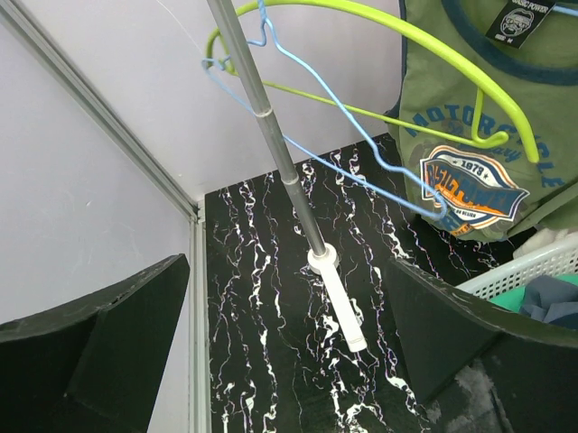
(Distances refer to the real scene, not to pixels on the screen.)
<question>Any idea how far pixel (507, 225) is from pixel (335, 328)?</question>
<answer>31.8 cm</answer>
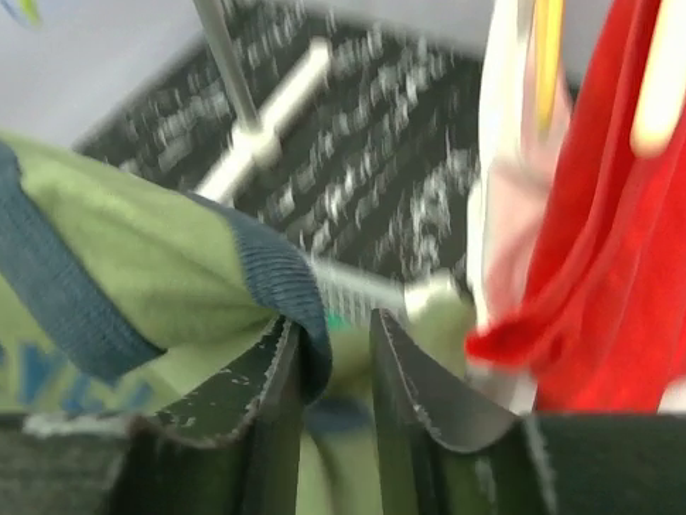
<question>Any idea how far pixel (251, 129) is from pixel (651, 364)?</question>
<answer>51.0 cm</answer>
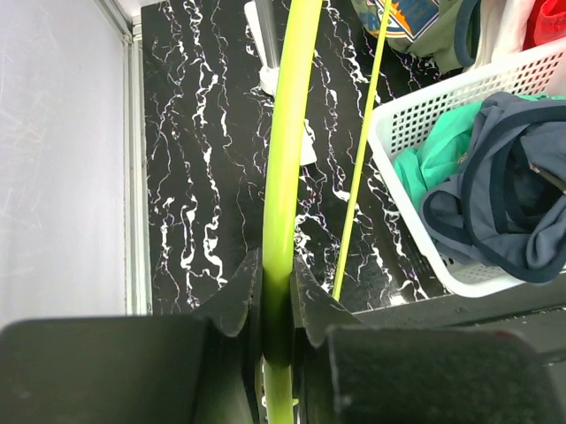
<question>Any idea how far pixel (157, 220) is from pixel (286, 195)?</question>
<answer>49.5 cm</answer>
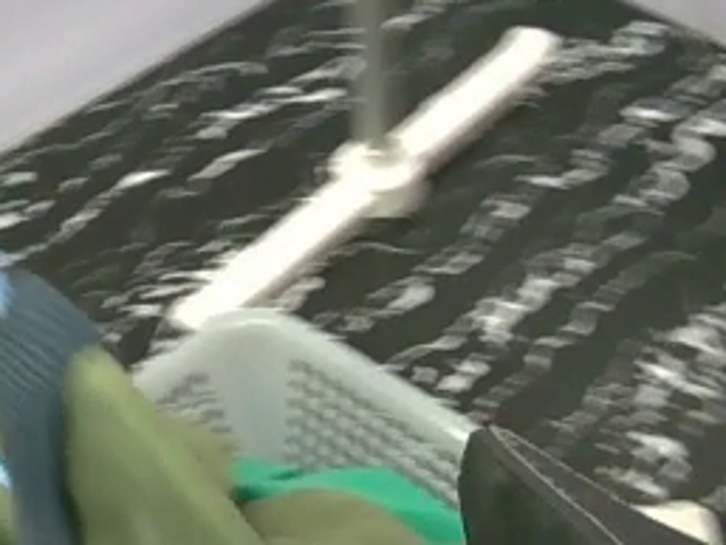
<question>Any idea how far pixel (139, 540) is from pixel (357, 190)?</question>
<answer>64.7 cm</answer>
